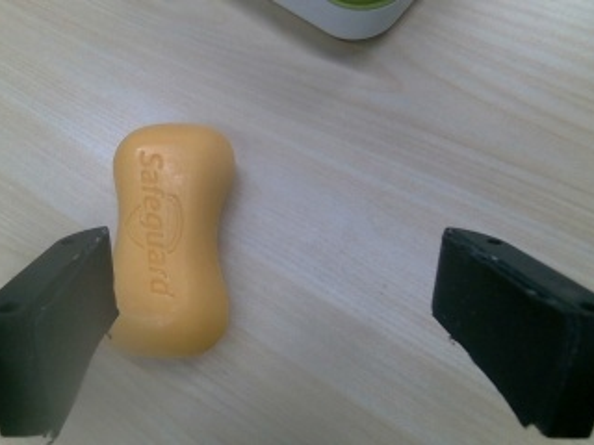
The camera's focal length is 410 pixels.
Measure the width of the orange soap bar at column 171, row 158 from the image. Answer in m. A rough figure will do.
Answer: 0.04 m
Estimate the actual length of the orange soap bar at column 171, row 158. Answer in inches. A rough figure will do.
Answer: 3 in
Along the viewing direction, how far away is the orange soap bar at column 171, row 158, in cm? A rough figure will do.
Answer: 15 cm
